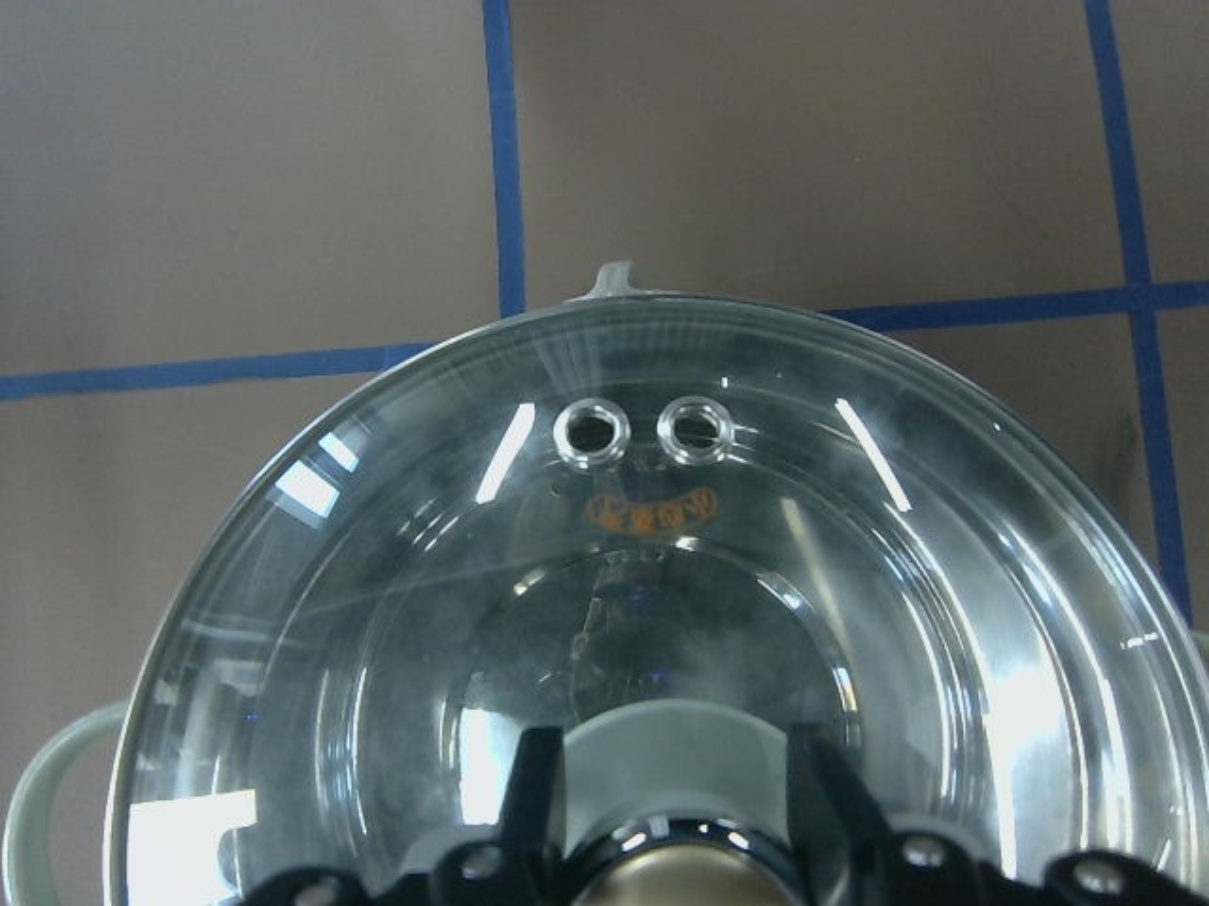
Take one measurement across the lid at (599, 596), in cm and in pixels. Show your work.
Physical size ≈ 21.4 cm
Edge pixels: (177, 604), (1159, 587)
Size in the image = √((1159 - 177)² + (604 - 587)²) = 982 px
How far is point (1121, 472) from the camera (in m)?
0.329
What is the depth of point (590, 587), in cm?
25.6
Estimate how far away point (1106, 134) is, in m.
0.341
